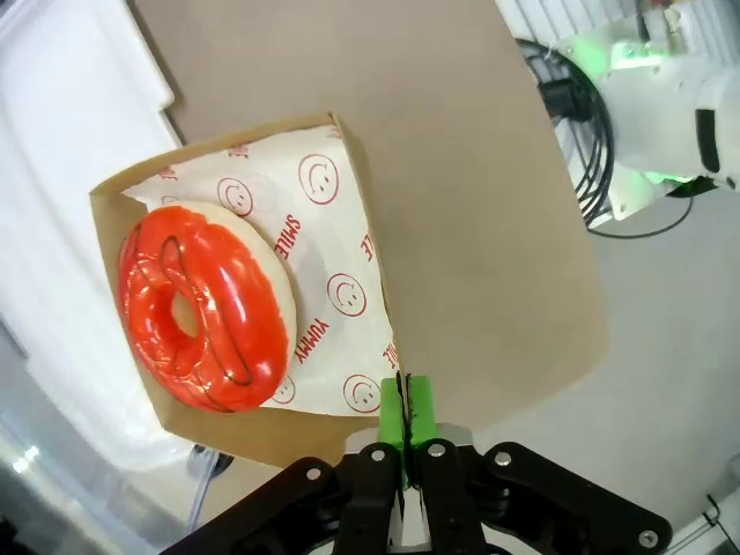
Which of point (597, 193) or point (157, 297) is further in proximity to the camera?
point (597, 193)

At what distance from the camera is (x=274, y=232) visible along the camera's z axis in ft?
0.494

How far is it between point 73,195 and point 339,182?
28.8cm

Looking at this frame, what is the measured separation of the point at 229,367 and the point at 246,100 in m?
0.216

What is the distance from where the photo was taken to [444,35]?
0.269m

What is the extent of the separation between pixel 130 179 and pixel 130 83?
16.6 centimetres

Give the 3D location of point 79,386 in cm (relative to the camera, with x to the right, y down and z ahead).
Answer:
(-31.0, 11.1, 36.4)

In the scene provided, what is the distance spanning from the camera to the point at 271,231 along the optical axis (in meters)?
0.151

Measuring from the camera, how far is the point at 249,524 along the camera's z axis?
0.270ft

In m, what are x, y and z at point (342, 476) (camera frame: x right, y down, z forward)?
(-0.007, 0.050, 0.100)

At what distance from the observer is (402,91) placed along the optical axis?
0.936ft

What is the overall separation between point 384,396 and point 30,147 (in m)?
0.365

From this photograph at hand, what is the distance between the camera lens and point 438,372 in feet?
1.264

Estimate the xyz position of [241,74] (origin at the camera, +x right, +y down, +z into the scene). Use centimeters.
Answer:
(-9.3, -15.2, 27.0)

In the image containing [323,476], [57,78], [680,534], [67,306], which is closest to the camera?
[323,476]

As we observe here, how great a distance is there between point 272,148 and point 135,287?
8.0cm

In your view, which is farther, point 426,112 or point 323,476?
point 426,112

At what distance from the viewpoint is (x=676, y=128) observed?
0.300 m

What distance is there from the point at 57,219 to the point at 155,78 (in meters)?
0.163

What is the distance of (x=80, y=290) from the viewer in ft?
1.063

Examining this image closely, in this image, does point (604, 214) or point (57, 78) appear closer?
point (57, 78)

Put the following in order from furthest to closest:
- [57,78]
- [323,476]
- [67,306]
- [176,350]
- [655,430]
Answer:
1. [655,430]
2. [67,306]
3. [57,78]
4. [176,350]
5. [323,476]

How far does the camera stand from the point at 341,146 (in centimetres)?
13.1
